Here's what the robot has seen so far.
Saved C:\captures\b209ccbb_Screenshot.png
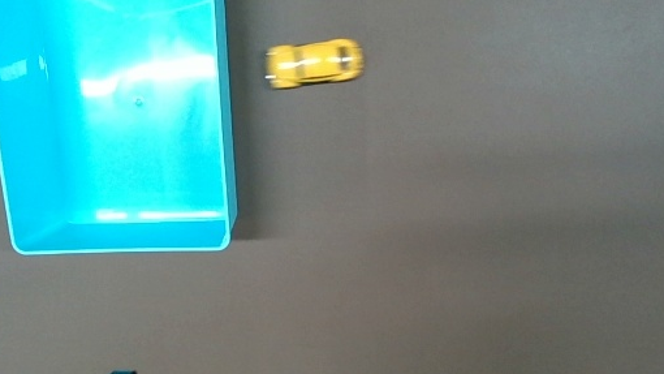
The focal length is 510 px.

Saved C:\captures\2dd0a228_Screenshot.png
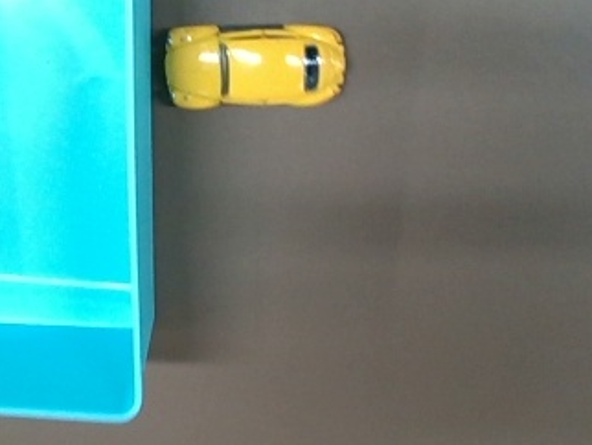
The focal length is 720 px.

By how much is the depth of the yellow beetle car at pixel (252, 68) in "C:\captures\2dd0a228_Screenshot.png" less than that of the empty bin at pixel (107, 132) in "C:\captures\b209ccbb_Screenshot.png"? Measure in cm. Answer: 21 cm.
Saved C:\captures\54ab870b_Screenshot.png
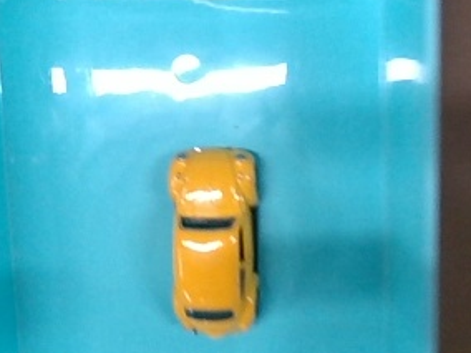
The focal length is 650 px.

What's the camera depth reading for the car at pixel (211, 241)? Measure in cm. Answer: ~34 cm.
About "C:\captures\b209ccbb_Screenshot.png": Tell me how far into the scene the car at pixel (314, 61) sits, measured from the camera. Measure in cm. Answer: ~57 cm.
